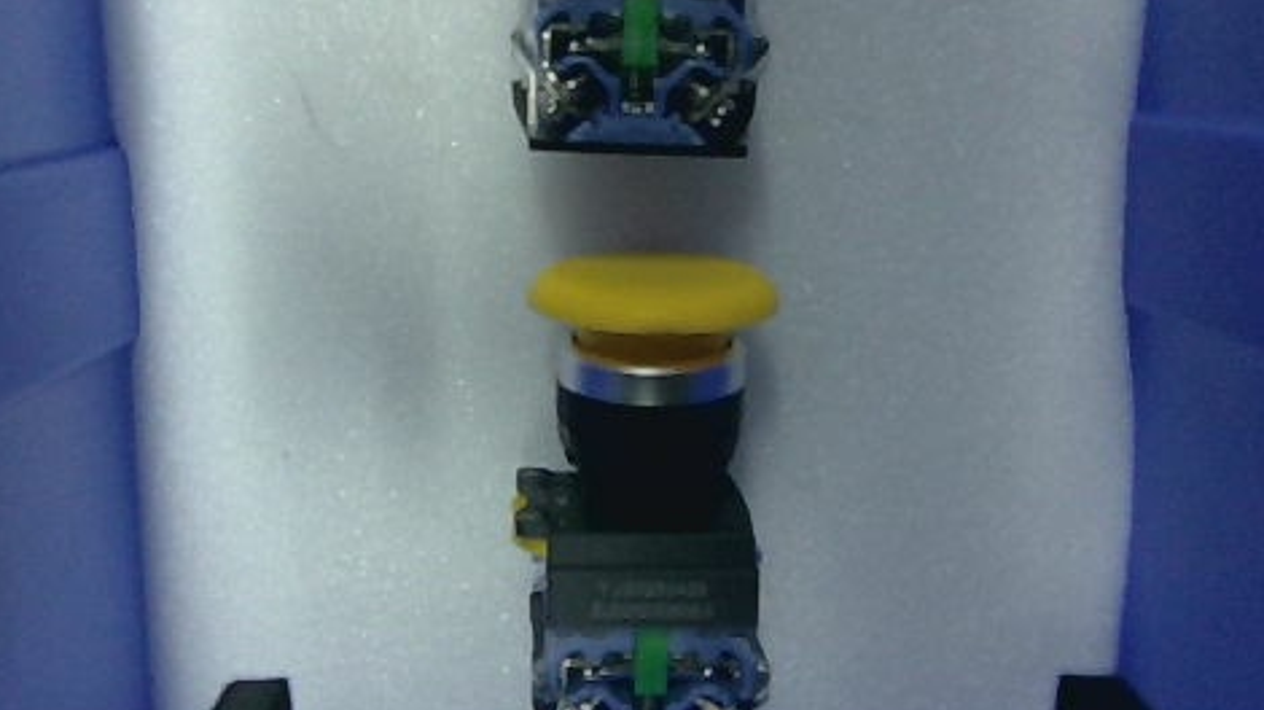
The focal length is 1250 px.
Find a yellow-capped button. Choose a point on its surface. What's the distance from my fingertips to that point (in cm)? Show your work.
Where the fingertips would meet: at (684, 702), depth ≈ 16.0 cm
Yellow-capped button: at (601, 291), depth ≈ 19.1 cm
Forward = object depth − fingertip depth = 19.1 − 16.0 = 3.1 cm
Right of the fingertips ≈ -1.0 cm
Down from the fingertips ≈ -5.2 cm
Straight-line distance = √(forward² + right² + down²) = √(3.1² + (-1.0)² + (-5.2)²) = 6.1 cm
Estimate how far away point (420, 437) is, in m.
0.216
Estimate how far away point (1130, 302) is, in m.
0.209
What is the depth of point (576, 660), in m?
0.190
